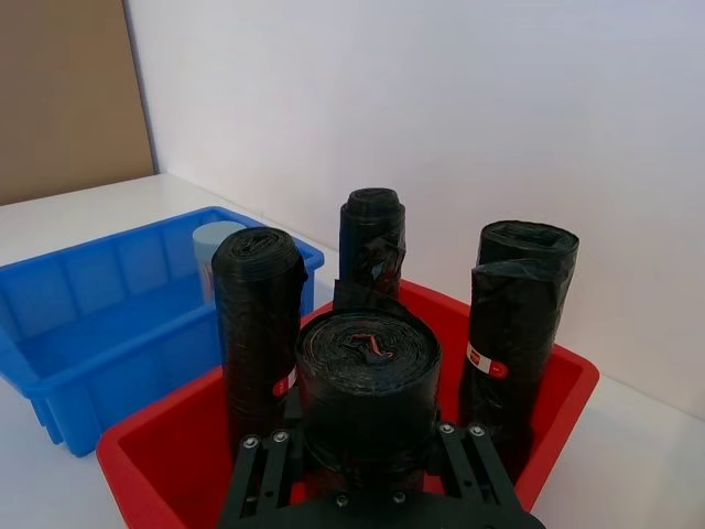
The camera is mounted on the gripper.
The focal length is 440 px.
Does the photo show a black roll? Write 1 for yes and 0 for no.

1

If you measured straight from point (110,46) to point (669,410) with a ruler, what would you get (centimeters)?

85.5 centimetres

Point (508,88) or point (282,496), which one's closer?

point (282,496)

